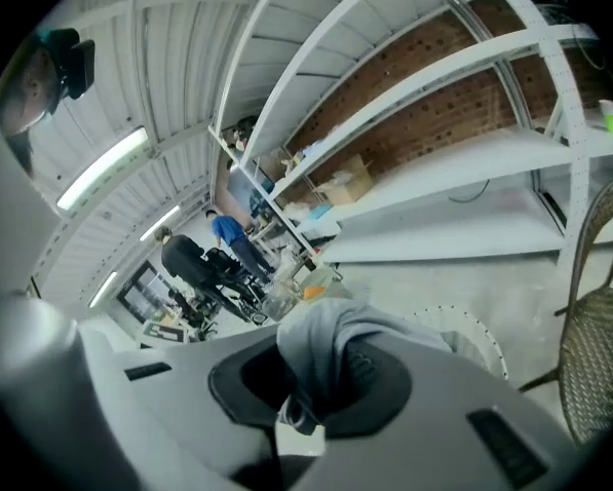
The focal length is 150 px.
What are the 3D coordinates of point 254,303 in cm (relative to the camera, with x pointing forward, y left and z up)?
(177.6, 64.0, -70.1)

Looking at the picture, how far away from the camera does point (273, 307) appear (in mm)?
1581

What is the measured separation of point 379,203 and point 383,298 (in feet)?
2.137

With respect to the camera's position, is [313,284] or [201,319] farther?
[201,319]

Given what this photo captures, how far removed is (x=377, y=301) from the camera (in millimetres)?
1003

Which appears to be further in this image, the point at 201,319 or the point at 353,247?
the point at 201,319

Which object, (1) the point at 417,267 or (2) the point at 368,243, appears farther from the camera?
(2) the point at 368,243

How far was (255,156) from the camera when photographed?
1.379 m

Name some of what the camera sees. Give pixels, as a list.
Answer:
- grey garment [334, 342]
- round white basket [471, 334]

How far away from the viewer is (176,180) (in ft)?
9.469

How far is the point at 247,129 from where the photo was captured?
42.64 inches

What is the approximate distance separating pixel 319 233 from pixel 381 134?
167.0 cm

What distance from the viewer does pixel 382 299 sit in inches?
38.95

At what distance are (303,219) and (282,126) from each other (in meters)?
0.850

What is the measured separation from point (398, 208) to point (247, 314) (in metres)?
2.003

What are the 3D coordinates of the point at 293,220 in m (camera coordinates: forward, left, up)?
(1.678, 0.146, 0.275)

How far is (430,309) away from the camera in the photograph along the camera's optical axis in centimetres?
38.5

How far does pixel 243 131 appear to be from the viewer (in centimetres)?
108.6
